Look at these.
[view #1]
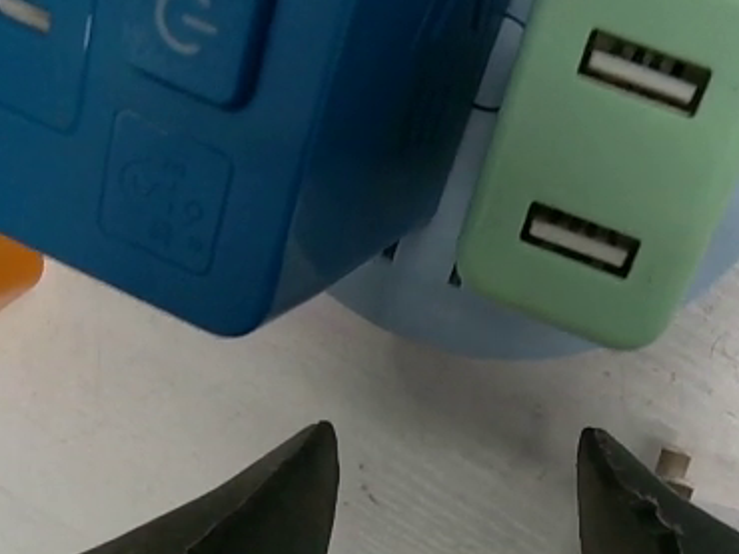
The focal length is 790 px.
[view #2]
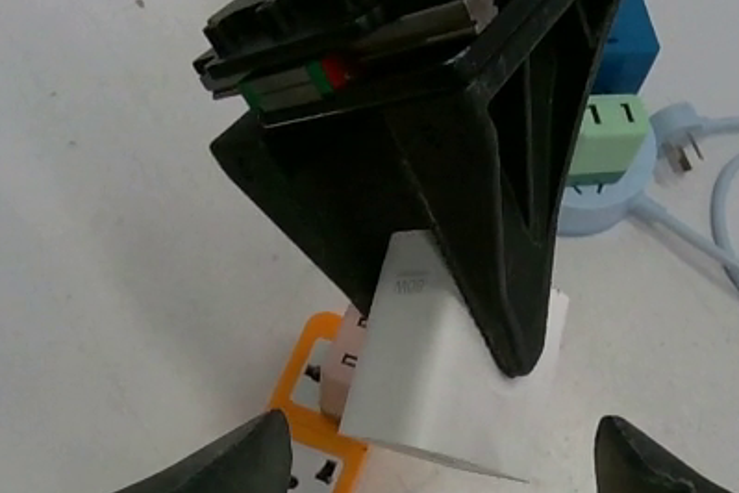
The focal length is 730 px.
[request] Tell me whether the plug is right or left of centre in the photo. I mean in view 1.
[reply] right
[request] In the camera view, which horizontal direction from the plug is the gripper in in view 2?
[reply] left
